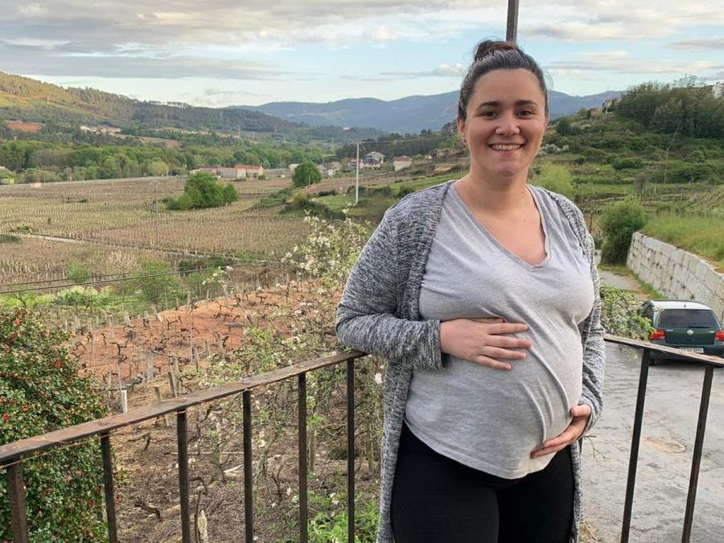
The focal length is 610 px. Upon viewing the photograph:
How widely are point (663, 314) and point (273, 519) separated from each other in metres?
8.07

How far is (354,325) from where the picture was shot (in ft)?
4.24

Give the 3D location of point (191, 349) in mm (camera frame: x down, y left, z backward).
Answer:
(1564, 3411, -12144)

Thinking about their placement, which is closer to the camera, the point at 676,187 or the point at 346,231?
the point at 346,231

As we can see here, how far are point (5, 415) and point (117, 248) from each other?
3145cm

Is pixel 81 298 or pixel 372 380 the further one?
pixel 81 298

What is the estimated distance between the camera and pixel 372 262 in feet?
4.19

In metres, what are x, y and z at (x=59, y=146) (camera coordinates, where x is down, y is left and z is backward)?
(-16.00, 38.53, -76.86)

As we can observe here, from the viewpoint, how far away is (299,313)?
15.7 feet

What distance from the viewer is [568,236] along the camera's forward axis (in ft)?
4.52

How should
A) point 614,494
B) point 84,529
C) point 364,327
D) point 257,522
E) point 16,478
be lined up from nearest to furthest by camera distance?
point 16,478, point 364,327, point 84,529, point 257,522, point 614,494

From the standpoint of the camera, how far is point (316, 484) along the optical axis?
515 cm

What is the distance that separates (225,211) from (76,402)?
4271 centimetres

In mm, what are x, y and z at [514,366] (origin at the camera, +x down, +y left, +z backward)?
(185, -296, -1194)

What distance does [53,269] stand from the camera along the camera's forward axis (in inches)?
1100

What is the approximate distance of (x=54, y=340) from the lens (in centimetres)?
446

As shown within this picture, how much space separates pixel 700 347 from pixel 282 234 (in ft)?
79.8

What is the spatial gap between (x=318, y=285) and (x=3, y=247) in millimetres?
35089

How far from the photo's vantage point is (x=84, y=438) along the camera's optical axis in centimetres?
112

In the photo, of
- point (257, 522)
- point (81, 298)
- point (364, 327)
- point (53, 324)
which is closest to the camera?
point (364, 327)

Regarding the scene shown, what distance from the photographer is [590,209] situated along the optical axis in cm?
3282

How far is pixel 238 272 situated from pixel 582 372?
2361 centimetres

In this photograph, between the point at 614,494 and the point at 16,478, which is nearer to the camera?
the point at 16,478
